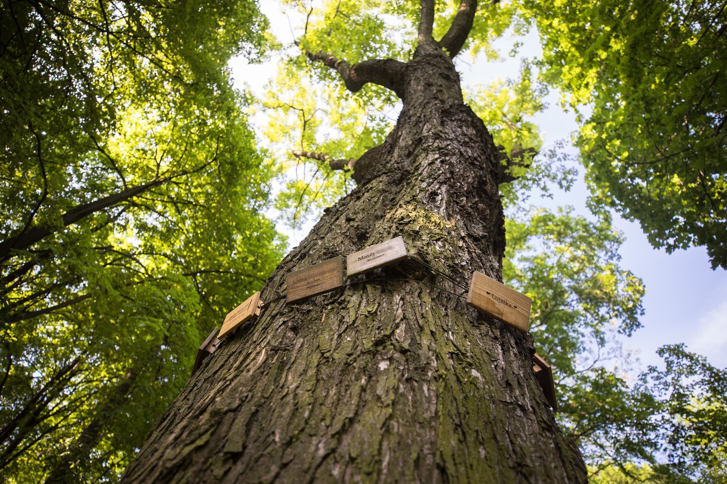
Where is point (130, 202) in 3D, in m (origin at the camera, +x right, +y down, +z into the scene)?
(-3.21, -0.54, 5.34)

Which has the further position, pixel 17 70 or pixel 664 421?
pixel 664 421

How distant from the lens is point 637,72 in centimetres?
444

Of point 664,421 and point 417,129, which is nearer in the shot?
point 417,129

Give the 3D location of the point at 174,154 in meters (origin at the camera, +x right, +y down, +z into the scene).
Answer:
(-2.84, -1.31, 5.84)

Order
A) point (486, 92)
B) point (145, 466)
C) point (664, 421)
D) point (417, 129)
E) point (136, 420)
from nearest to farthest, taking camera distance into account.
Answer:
point (145, 466), point (417, 129), point (136, 420), point (664, 421), point (486, 92)

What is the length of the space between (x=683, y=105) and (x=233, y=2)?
5.50 metres

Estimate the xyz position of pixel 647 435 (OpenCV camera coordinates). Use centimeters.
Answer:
(411, 279, 560)

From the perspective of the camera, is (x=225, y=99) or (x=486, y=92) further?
(x=486, y=92)

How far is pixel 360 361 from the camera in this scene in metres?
1.32

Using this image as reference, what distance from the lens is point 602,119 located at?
20.1 ft

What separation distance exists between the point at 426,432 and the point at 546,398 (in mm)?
1163

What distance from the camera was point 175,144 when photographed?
19.3 ft

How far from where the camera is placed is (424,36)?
568cm

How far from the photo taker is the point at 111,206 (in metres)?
5.21

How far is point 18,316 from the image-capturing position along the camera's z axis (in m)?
3.73

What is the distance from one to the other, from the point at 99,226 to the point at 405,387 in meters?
5.56

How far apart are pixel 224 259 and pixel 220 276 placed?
0.25 meters

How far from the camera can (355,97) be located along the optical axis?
6996mm

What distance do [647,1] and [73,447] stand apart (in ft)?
25.3

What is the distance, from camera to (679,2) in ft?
15.9

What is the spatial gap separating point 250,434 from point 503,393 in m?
0.82

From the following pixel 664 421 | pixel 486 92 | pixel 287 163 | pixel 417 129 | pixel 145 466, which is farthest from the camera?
pixel 486 92
